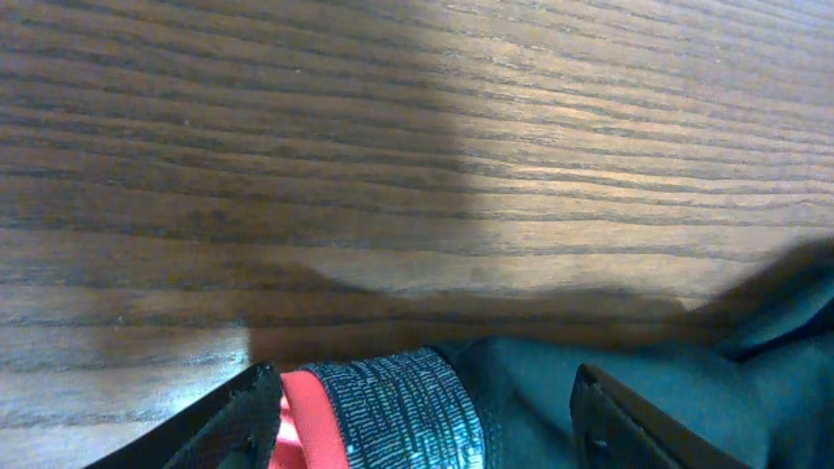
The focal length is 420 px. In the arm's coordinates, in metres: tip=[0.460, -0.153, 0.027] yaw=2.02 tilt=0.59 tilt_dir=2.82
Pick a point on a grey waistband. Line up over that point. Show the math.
Grey waistband: pixel (409, 425)
Where the gripper would land: (388, 361)
Gap right in the picture ≈ 0.000 m
Gap up in the picture ≈ -0.011 m
Picture right, in the arm's axes = (cos(yaw), sin(yaw)) = (cos(2.02), sin(2.02)) = (-0.434, 0.901)
Picture up, in the arm's axes = (-sin(yaw), cos(yaw)) = (-0.901, -0.434)
Move = gap right × picture right + gap up × picture up = 0.000 × (-0.434, 0.901) + (-0.011) × (-0.901, -0.434) = (0.010, 0.005) m
New position = tip + move = (0.460, -0.153) + (0.010, 0.005) = (0.470, -0.148) m
Length of the move = √(0.010² + 0.005²) = 0.011 m
Already lined up (within 0.02 m)? 0.011 < 0.02, so yes
